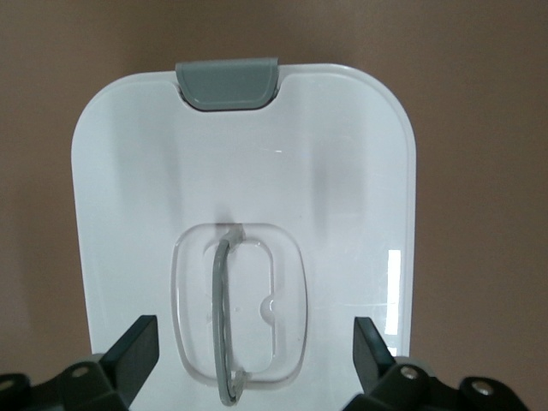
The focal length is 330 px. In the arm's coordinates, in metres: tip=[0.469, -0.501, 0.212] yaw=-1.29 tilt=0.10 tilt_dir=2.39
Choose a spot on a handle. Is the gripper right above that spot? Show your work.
Handle: at (231, 389)
Going straight down, the gripper lands at: (270, 283)
Error right in the image ≈ -0.023 m
Error up in the image ≈ -0.063 m
Image right, in the arm's axes = (cos(yaw), sin(yaw)) = (cos(-1.29), sin(-1.29)) = (0.277, -0.961)
Image up, in the arm's axes = (-sin(yaw), cos(yaw)) = (0.961, 0.277)
Move = error right · image right + error up · image up = -0.023 · (0.277, -0.961) + (-0.063) · (0.961, 0.277) = (-0.067, 0.005) m
Target = tip + move = (0.469, -0.501) + (-0.067, 0.005) = (0.402, -0.496) m
Distance to move = √((-0.067)² + 0.005²) = 0.067 m
Lined up (within 0.02 m)? 0.067 ≥ 0.02, so no
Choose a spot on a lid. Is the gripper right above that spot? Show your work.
Lid: at (252, 223)
Going straight down, the gripper lands at: (270, 283)
Error right in the image ≈ -0.011 m
Error up in the image ≈ 0.044 m
Image right, in the arm's axes = (cos(yaw), sin(yaw)) = (cos(-1.29), sin(-1.29)) = (0.277, -0.961)
Image up, in the arm's axes = (-sin(yaw), cos(yaw)) = (0.961, 0.277)
Move = error right · image right + error up · image up = -0.011 · (0.277, -0.961) + 0.044 · (0.961, 0.277) = (0.039, 0.023) m
Target = tip + move = (0.469, -0.501) + (0.039, 0.023) = (0.508, -0.478) m
Distance to move = √(0.039² + 0.023²) = 0.045 m
Lined up (within 0.02 m)? 0.045 ≥ 0.02, so no
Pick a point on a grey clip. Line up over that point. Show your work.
Grey clip: at (221, 85)
Going straight down, the gripper lands at: (270, 283)
Error right in the image ≈ -0.027 m
Error up in the image ≈ 0.132 m
Image right, in the arm's axes = (cos(yaw), sin(yaw)) = (cos(-1.29), sin(-1.29)) = (0.277, -0.961)
Image up, in the arm's axes = (-sin(yaw), cos(yaw)) = (0.961, 0.277)
Move = error right · image right + error up · image up = -0.027 · (0.277, -0.961) + 0.132 · (0.961, 0.277) = (0.119, 0.063) m
Target = tip + move = (0.469, -0.501) + (0.119, 0.063) = (0.588, -0.438) m
Distance to move = √(0.119² + 0.063²) = 0.135 m
Lined up before the move (within 0.02 m)? 0.135 ≥ 0.02, so no
